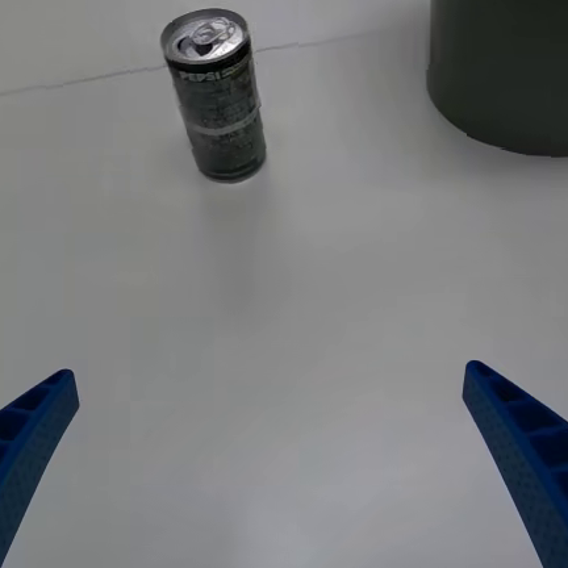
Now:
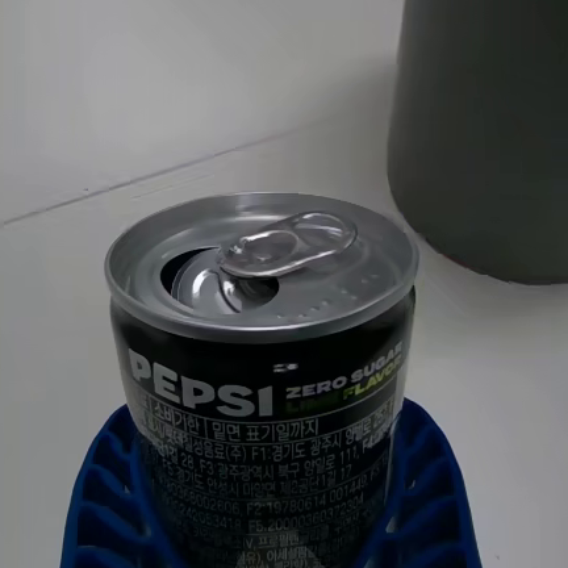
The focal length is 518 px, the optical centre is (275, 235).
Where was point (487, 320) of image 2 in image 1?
[478, 167]
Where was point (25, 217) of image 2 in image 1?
[160, 67]
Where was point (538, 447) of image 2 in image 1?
[489, 246]
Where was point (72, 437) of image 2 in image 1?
[164, 188]
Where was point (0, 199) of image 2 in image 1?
[145, 55]
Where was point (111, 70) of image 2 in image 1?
out of view
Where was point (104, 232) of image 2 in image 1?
hidden
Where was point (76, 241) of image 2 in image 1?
hidden
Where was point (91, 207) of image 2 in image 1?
hidden
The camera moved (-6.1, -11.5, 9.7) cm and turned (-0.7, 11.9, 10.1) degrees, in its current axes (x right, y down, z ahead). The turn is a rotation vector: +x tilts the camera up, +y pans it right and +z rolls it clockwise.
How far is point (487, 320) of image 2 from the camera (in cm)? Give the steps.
Same point in image 1: (478, 167)
Lens distortion: small
Corrected for the turn = (478, 167) rotated by (0.7, -11.9, -10.1) degrees = (348, 141)
Disparity in y = 141 - 320 = -179 px
Pixels from centre = 141 - 235 = -94 px
Depth = (focal length × move down - pixels from centre × move ahead) / disparity = (518 × (-11.5) - (-94) × 9.7) / (-179) = (-5957 - (-911.8)) / (-179) = -5045.2 / (-179) = 28.2 cm
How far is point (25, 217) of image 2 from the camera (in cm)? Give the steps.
Same point in image 1: (160, 67)
Lens distortion: small
Corrected for the turn = (160, 67) rotated by (0.7, -11.9, -10.1) degrees = (8, 81)
Disparity in y = 81 - 217 = -136 px
Pixels from centre = 81 - 235 = -154 px
Depth = (focal length × move down - pixels from centre × move ahead) / disparity = (518 × (-11.5) - (-154) × 9.7) / (-136) = (-5957 - (-1493.8)) / (-136) = -4463.2 / (-136) = 32.8 cm
